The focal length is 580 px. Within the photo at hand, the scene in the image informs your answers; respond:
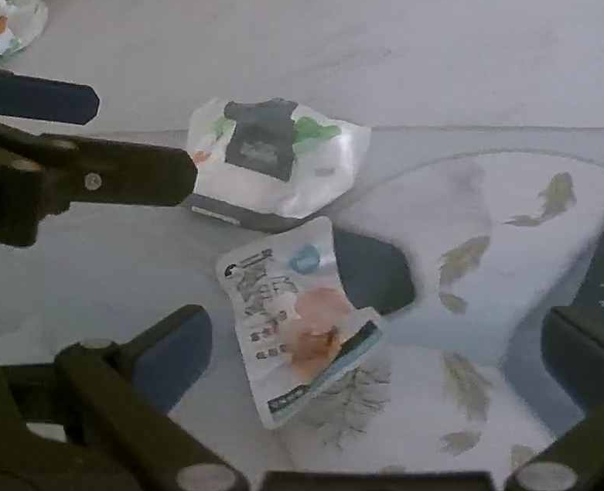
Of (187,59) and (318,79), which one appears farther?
(187,59)

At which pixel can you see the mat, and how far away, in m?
(547,270), 0.277 m

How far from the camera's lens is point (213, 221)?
1.161ft

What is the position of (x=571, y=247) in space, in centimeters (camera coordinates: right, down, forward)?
(14.1, 0.3, 28.0)

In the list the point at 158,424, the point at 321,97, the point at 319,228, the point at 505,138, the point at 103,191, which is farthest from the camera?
the point at 321,97

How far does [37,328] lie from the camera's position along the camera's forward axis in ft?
1.094

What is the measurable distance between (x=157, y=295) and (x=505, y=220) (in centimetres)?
20.2

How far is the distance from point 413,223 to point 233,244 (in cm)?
10.6

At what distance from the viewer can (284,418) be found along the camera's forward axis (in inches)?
9.70

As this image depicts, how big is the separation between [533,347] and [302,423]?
0.114 metres

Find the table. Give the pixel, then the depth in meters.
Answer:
[469,22], 0.426 meters

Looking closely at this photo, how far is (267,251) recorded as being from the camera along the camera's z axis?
12.24 inches

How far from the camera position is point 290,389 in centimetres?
26.0

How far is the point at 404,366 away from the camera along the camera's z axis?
0.266 meters

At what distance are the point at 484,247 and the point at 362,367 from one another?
0.092m

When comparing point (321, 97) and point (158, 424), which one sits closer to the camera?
point (158, 424)

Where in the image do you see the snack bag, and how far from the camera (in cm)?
(299, 316), 27.6 cm

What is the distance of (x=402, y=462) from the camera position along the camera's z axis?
23.7 centimetres

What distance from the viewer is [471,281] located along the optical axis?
28.5 centimetres

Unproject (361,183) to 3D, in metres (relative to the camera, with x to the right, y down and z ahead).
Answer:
(0.036, -0.037, 0.345)
